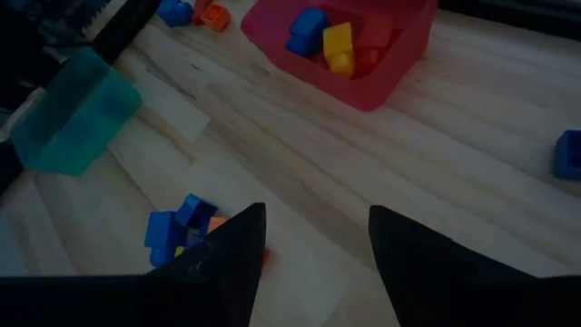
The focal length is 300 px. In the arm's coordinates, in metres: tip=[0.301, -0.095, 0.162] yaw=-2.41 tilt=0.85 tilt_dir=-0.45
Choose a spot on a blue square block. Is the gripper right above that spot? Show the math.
Blue square block: at (566, 163)
Where the gripper would land: (385, 259)
Error right in the picture ≈ 0.140 m
Error up in the picture ≈ 0.061 m
Picture right, in the arm's axes = (cos(yaw), sin(yaw)) = (cos(-2.41), sin(-2.41)) = (-0.744, -0.668)
Picture up, in the arm's axes = (-sin(yaw), cos(yaw)) = (0.668, -0.744)
Move = error right × picture right + error up × picture up = 0.140 × (-0.744, -0.668) + 0.061 × (0.668, -0.744) = (-0.063, -0.139) m
New position = tip + move = (0.301, -0.095) + (-0.063, -0.139) = (0.238, -0.234) m
Length of the move = √((-0.063)² + (-0.139)²) = 0.153 m
Lined up (within 0.02 m)? 0.153 ≥ 0.02, so no
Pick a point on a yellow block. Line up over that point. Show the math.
Yellow block: at (338, 39)
Where the gripper would land: (385, 259)
Error right in the picture ≈ -0.017 m
Error up in the picture ≈ 0.226 m
Picture right, in the arm's axes = (cos(yaw), sin(yaw)) = (cos(-2.41), sin(-2.41)) = (-0.744, -0.668)
Picture up, in the arm's axes = (-sin(yaw), cos(yaw)) = (0.668, -0.744)
Move = error right × picture right + error up × picture up = -0.017 × (-0.744, -0.668) + 0.226 × (0.668, -0.744) = (0.164, -0.157) m
New position = tip + move = (0.301, -0.095) + (0.164, -0.157) = (0.465, -0.252) m
Length of the move = √(0.164² + (-0.157)²) = 0.227 m
Lined up before moving (within 0.02 m)? 0.227 ≥ 0.02, so no
